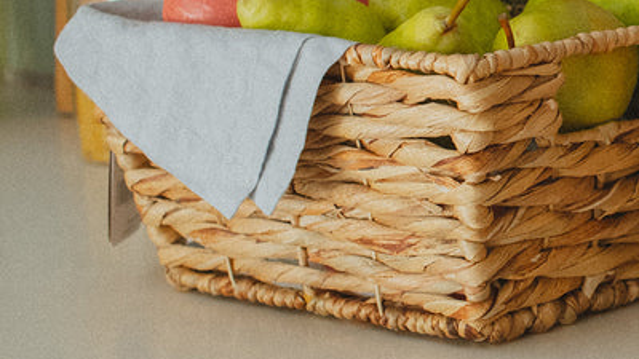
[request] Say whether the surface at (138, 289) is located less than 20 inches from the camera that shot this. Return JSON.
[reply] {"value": false}
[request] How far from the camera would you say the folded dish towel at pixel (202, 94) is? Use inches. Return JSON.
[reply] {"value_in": 44.7}
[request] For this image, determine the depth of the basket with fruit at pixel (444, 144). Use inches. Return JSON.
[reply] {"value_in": 43.1}
